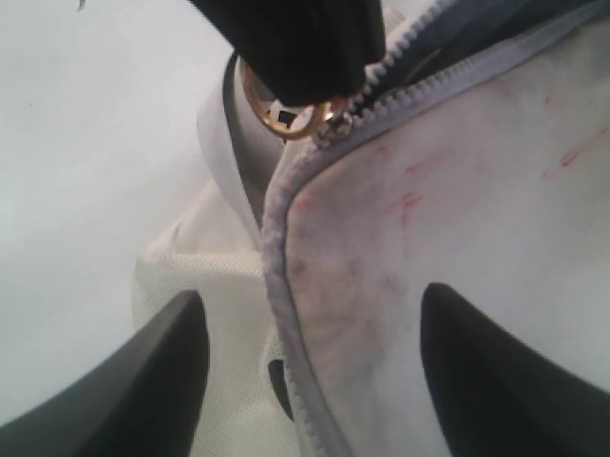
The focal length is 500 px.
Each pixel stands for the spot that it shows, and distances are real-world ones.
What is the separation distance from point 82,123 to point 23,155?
3.6cm

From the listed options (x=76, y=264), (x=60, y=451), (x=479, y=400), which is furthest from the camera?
(x=76, y=264)

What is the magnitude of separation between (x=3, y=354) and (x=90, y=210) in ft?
0.271

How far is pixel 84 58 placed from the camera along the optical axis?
28.7cm

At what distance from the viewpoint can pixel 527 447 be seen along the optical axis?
0.227 feet

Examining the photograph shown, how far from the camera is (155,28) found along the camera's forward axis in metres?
0.289

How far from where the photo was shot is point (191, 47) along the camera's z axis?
28.5 cm

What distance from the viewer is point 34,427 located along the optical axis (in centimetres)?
6.9

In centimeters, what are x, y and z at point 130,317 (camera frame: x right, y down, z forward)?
(-8.8, 4.5, 25.4)

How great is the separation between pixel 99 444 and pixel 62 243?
22.6cm

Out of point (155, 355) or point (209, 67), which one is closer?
point (155, 355)

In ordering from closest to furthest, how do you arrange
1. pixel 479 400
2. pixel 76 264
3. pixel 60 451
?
1. pixel 60 451
2. pixel 479 400
3. pixel 76 264

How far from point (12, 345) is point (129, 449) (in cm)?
21.9

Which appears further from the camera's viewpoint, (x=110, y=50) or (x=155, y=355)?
(x=110, y=50)

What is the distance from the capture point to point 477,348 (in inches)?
3.49

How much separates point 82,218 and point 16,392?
0.091 m

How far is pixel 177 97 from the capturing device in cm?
27.9

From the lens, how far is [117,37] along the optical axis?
0.289 m

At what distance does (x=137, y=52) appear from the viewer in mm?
286

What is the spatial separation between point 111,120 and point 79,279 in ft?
0.294

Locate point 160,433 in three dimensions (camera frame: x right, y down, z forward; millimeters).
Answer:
(-26, 36, 90)

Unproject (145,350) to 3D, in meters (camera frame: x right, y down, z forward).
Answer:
(-0.029, 0.022, 0.091)

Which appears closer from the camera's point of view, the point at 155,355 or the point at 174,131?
the point at 155,355
